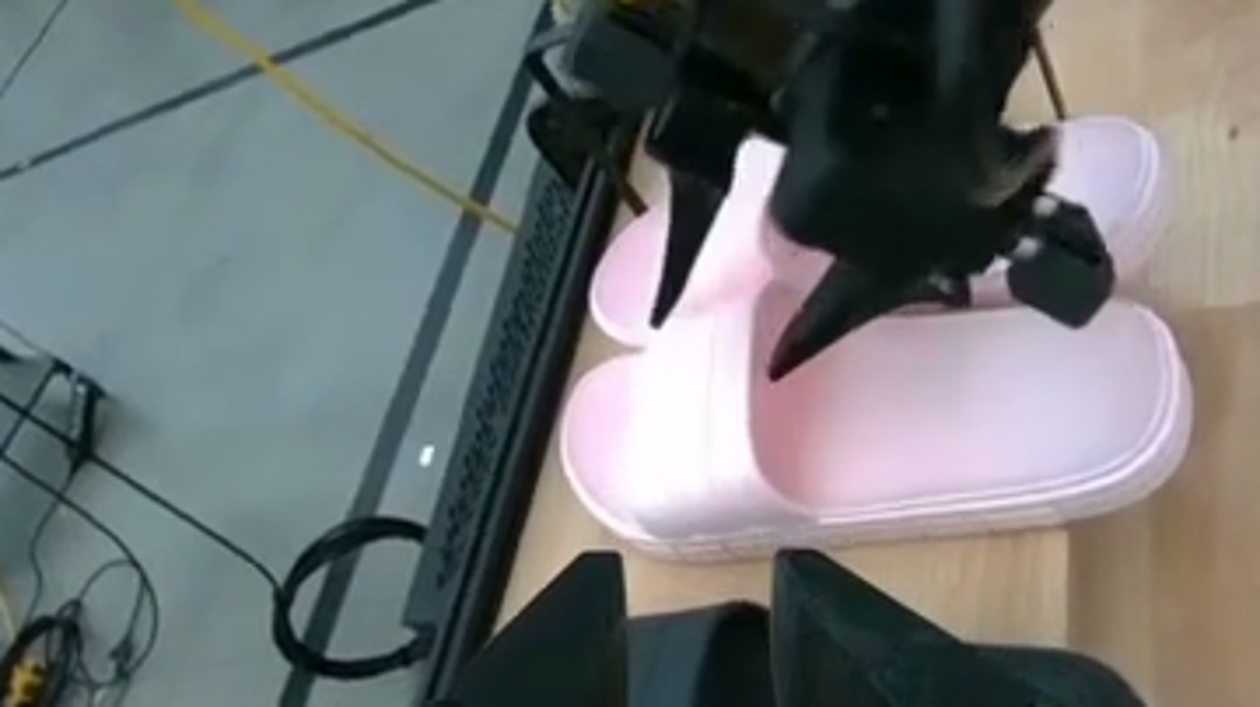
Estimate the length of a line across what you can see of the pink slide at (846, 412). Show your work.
True size ≈ 24.5 cm
Edge pixels: (563, 441), (1183, 379)
Apparent size = √((1183 − 563)² + (441 − 379)²) = 623 px
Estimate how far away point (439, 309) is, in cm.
224.7
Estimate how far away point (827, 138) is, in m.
0.28
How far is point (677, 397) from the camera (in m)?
0.45
